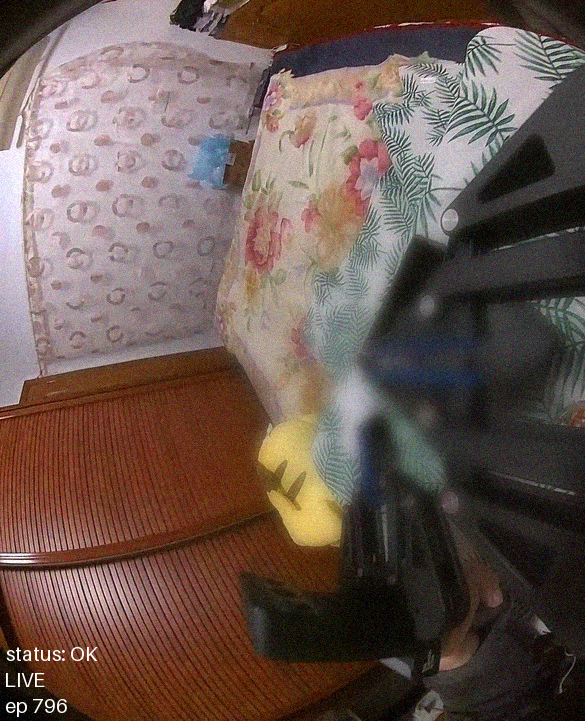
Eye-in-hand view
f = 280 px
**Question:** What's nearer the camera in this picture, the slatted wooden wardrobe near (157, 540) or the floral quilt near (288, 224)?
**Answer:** the slatted wooden wardrobe

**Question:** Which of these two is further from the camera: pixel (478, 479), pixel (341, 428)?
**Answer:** pixel (341, 428)

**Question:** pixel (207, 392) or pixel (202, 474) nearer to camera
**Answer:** pixel (202, 474)

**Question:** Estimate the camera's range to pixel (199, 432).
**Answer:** 104.0 cm

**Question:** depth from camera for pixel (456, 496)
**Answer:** 6.3 cm

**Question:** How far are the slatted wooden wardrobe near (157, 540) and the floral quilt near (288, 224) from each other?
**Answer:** 111.5 cm

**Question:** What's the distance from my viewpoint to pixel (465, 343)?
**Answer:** 6.9 cm

